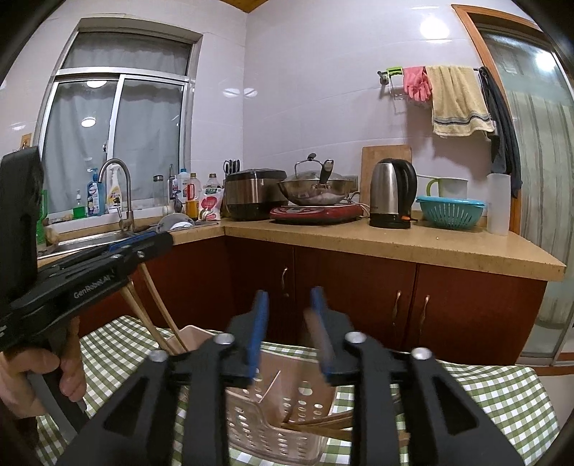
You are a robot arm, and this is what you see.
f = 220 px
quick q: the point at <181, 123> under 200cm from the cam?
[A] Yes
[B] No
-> A
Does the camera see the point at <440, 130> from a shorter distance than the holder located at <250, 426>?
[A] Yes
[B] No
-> B
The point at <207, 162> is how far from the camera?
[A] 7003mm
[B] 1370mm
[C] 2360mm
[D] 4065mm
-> B
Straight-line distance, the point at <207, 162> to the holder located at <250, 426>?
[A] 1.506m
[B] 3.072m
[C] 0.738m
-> A
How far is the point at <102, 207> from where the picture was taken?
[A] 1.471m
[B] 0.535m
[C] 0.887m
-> C
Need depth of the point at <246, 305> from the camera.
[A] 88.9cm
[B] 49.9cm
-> A
